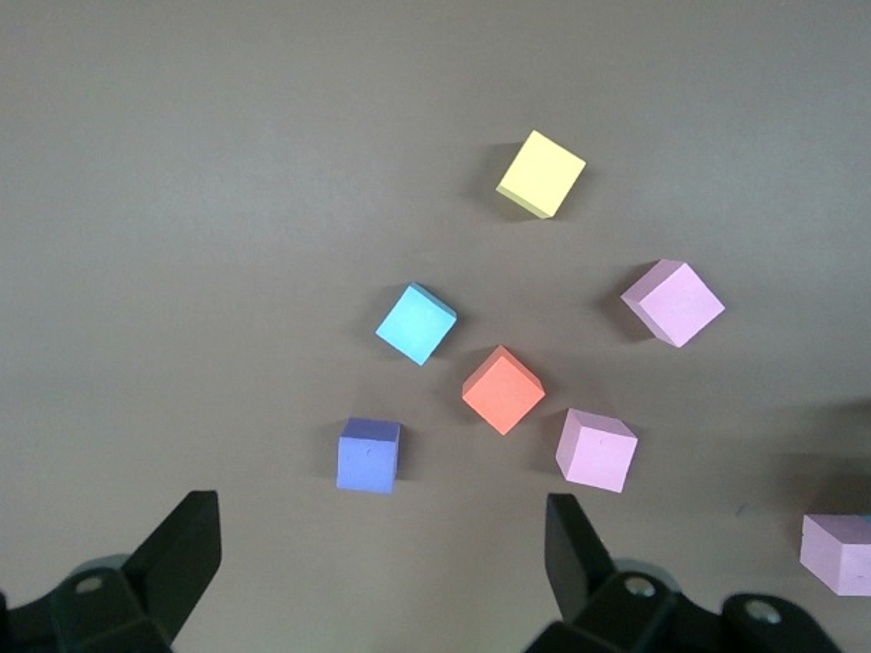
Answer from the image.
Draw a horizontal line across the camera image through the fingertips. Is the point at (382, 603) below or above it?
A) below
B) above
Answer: A) below
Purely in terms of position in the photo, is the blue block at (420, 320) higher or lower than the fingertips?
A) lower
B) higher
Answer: B) higher
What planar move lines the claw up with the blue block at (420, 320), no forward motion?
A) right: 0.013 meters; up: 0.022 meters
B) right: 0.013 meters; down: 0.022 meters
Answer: A) right: 0.013 meters; up: 0.022 meters
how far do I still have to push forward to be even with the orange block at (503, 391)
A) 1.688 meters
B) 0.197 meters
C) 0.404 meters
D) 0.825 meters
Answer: C) 0.404 meters
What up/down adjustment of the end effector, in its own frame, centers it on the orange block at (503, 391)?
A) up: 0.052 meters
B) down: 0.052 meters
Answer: B) down: 0.052 meters
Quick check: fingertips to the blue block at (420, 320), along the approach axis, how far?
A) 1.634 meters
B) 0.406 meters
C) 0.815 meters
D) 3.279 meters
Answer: B) 0.406 meters
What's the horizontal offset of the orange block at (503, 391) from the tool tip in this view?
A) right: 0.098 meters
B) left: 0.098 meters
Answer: A) right: 0.098 meters
